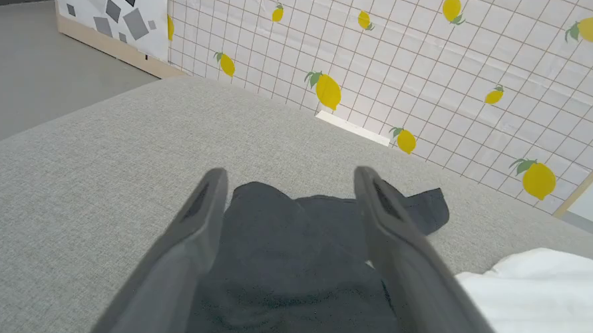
The distance separating the surface at (x=110, y=290) and the lemon-patterned grid wall located at (x=419, y=60) is roughly 863mm.
Comparing the surface at (x=54, y=224) and the surface at (x=355, y=19), the more distant object is the surface at (x=355, y=19).
Comparing the lemon-patterned grid wall located at (x=419, y=60) and the surface at (x=45, y=133), the more distant object is the lemon-patterned grid wall located at (x=419, y=60).
Measured from the camera, the surface at (x=110, y=290) is 183mm away.
Checking the surface at (x=392, y=34) against the surface at (x=45, y=280), the farther from the camera turns out to be the surface at (x=392, y=34).
Seen from the camera, the surface at (x=118, y=4) lies at a depth of 1094mm.
The surface at (x=45, y=133) and the surface at (x=54, y=224) are 122mm apart.
